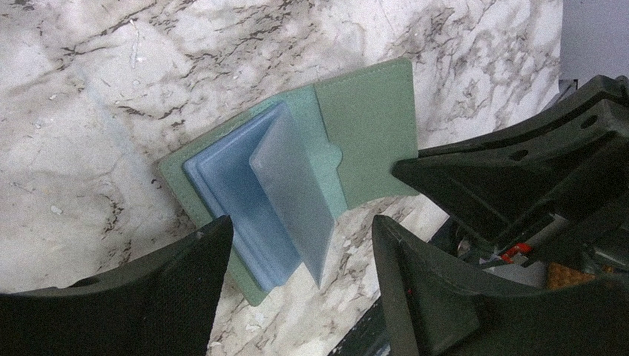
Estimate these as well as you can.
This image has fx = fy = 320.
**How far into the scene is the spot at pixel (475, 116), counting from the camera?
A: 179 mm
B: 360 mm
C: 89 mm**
B: 360 mm

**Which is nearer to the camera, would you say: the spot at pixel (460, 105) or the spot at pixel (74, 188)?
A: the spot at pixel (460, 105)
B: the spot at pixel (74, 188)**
B: the spot at pixel (74, 188)

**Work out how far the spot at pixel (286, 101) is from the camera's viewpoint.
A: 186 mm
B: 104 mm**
A: 186 mm

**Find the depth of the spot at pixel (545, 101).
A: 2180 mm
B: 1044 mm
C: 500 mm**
C: 500 mm

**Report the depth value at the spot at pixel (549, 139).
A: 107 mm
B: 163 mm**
B: 163 mm

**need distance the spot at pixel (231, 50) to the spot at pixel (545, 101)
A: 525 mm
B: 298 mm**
A: 525 mm

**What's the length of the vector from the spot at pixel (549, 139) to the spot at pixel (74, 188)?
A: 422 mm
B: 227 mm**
B: 227 mm

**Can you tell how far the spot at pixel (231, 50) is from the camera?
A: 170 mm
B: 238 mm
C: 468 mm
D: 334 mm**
A: 170 mm

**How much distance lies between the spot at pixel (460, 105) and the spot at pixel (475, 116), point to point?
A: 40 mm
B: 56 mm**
A: 40 mm

